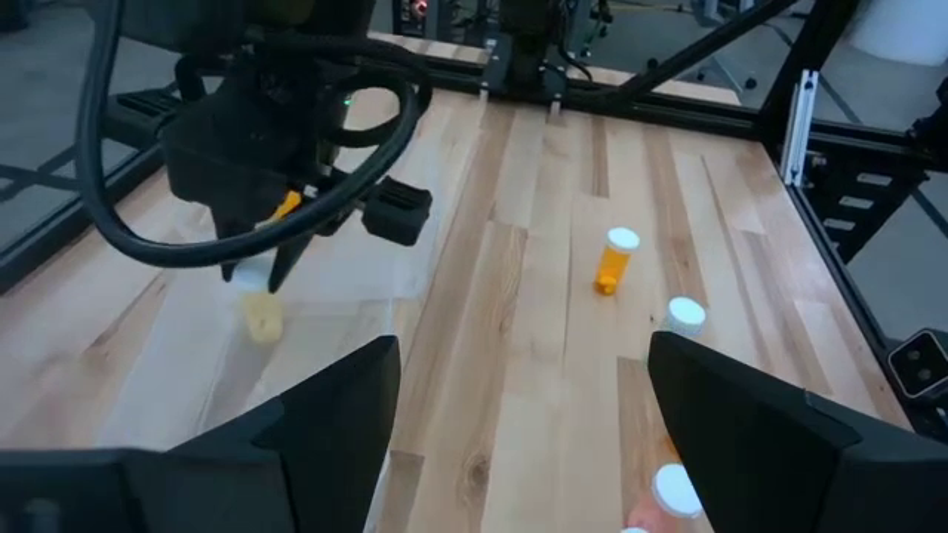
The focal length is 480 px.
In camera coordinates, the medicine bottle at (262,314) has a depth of 39.1 centimeters.
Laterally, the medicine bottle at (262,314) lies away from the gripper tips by 18.8 centimeters left.
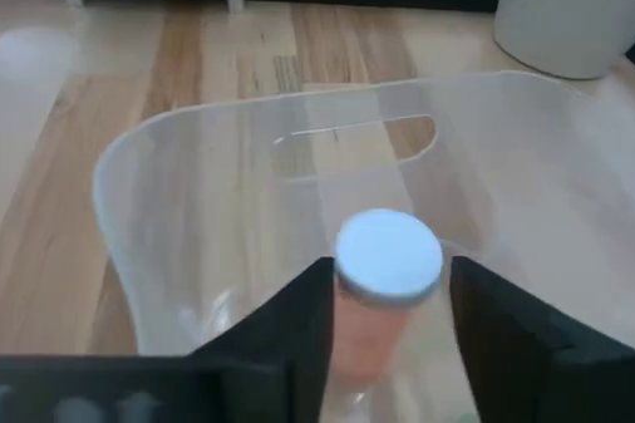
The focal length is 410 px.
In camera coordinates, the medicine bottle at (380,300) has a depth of 9.7 centimeters.
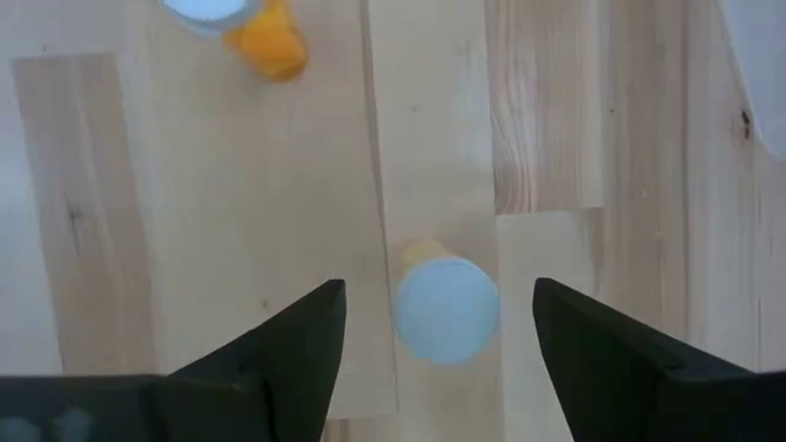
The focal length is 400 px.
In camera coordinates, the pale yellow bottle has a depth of 9.5 centimeters.
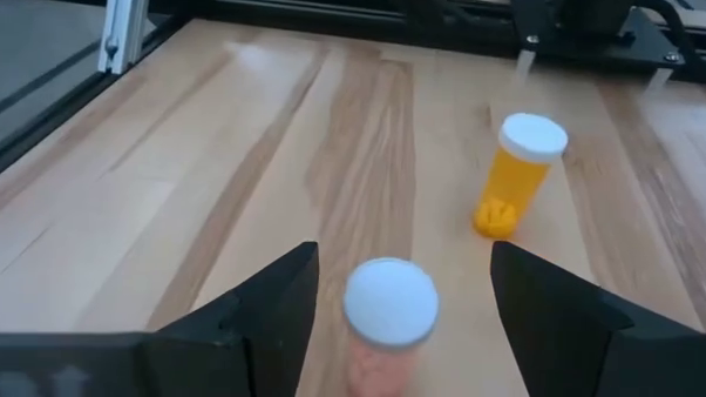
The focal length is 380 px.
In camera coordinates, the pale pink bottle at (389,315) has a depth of 10.0 centimeters.
